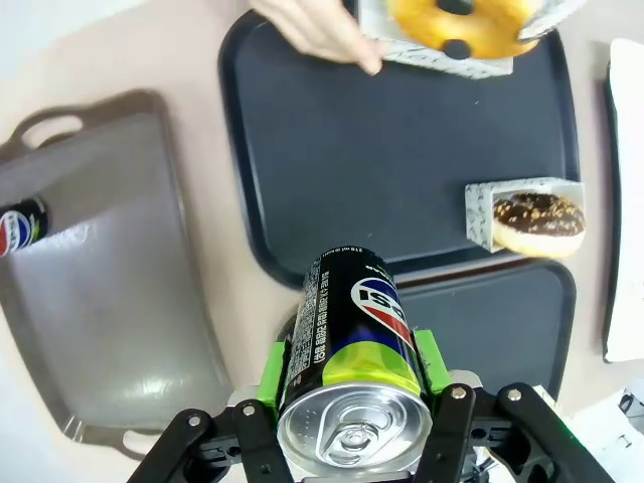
Give me the direct distance from the spot at (557,282) to the spot at (156,182). (Unit: cm) No need to be exact. Tell me briefly.
Answer:
~44 centimeters
Tell me the distance between the camera and the spot at (240,331). (Unit: cm) No need to be exact. Tell me briefly.
Answer:
35 centimeters.
At which pixel can you see a dark soda can, and how far away, in cm? (Use 'not visible' if it's out of view.)
Answer:
(353,313), 14 centimeters
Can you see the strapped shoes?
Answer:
no
